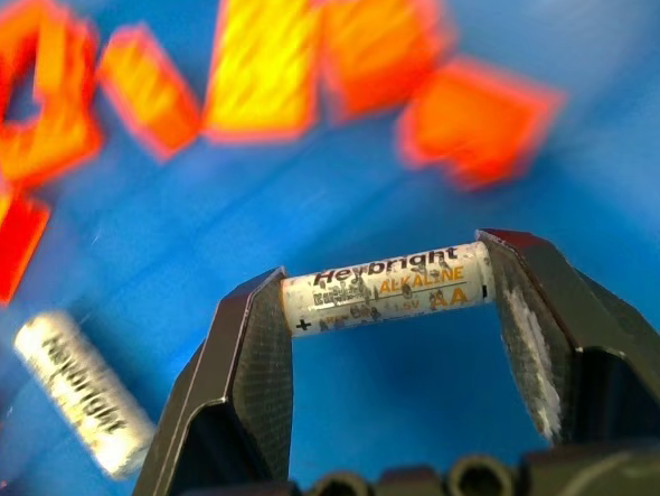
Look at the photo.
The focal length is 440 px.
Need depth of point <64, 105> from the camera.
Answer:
157 millimetres, roughly.
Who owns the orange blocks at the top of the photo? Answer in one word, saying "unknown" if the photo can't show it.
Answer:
Unknown
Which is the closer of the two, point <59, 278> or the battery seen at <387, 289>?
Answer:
The battery seen at <387, 289> sits closer.
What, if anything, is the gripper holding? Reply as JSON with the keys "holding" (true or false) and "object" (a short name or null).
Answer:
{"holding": true, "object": "AA battery"}
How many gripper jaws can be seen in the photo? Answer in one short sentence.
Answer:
Two gripper jaws can be seen.
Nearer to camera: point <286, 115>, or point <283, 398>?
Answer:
I'd say point <283, 398>.
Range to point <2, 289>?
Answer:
Roughly 143 millimetres.
